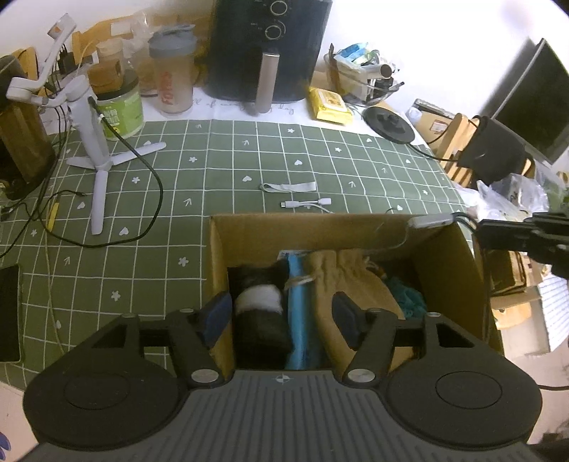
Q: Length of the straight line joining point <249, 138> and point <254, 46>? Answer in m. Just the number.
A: 0.20
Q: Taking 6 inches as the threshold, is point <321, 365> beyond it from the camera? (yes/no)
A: Yes.
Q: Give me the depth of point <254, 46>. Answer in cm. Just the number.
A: 42
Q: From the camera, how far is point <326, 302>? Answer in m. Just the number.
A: 0.22
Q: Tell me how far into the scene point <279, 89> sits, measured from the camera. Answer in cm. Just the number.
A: 53
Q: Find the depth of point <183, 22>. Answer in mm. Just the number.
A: 560
